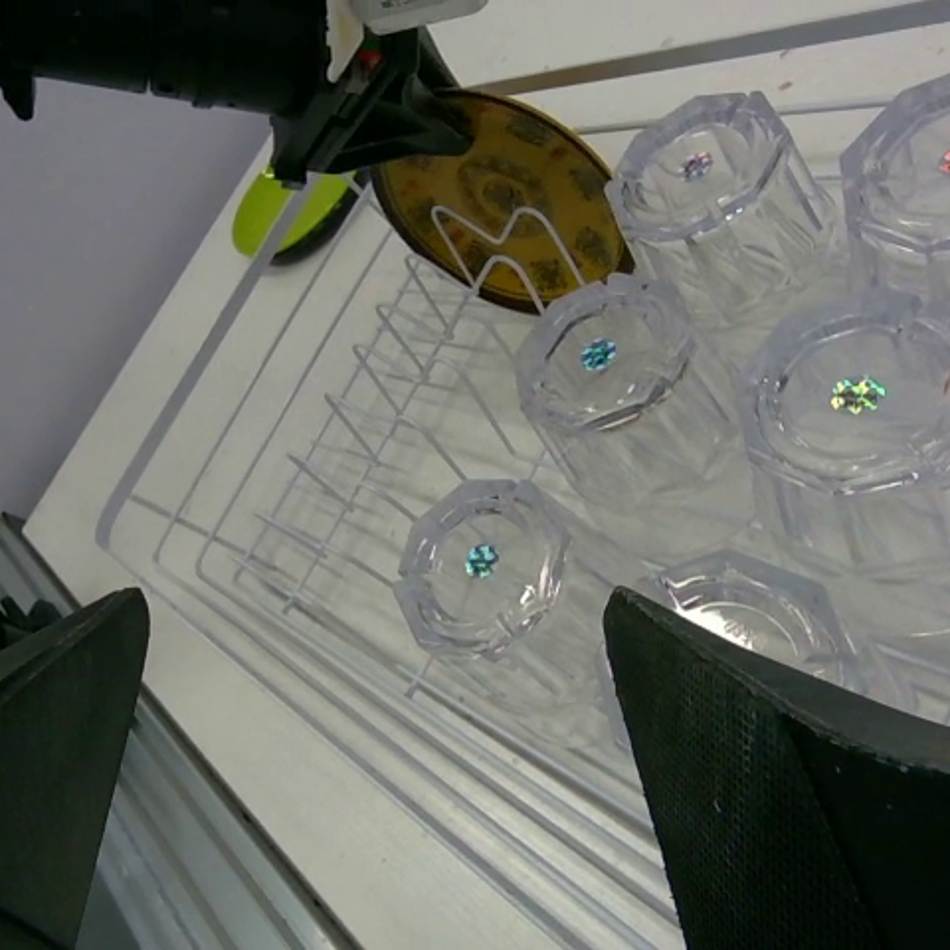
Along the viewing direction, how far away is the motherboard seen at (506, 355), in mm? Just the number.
Can't see any motherboard.
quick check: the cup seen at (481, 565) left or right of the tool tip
right
